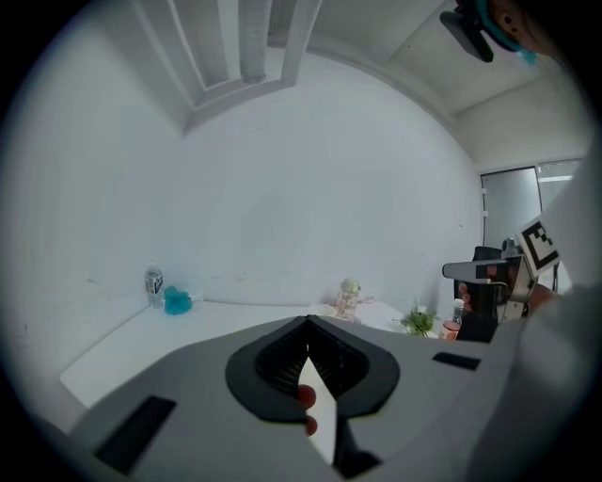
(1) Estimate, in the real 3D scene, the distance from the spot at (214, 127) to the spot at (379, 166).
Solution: They're about 92.8 centimetres apart.
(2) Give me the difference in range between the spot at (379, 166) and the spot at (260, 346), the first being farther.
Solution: 66.2 centimetres behind.
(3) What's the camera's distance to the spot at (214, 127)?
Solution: 52.9 centimetres, roughly.
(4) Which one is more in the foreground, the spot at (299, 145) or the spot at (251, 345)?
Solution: That would be the spot at (251, 345).
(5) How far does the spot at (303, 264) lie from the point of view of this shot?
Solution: It's 67.1 centimetres away.
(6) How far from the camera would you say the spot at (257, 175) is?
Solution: Close to 59.8 centimetres.
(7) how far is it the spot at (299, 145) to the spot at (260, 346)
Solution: I get 78.1 centimetres.
